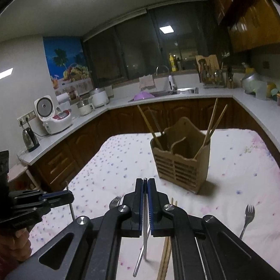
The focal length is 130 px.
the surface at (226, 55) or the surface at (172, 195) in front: the surface at (172, 195)
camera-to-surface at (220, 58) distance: 131 cm
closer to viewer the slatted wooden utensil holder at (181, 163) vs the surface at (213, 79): the slatted wooden utensil holder at (181, 163)
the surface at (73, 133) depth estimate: 117 cm
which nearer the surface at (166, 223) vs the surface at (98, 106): the surface at (166, 223)
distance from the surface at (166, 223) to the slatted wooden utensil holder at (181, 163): 26 cm
